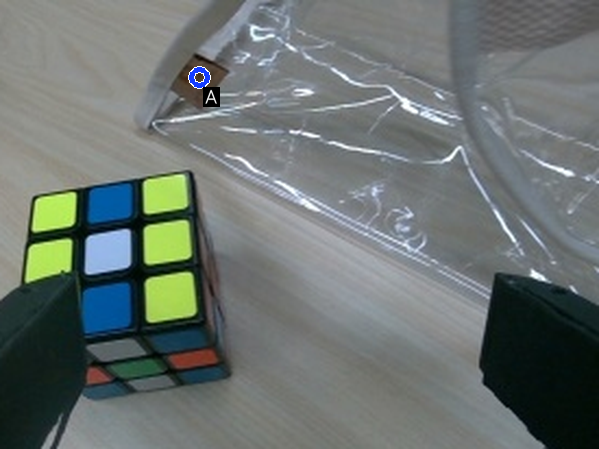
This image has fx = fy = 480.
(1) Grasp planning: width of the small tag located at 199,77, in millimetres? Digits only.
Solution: 16
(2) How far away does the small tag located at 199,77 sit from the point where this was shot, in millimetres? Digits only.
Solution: 222
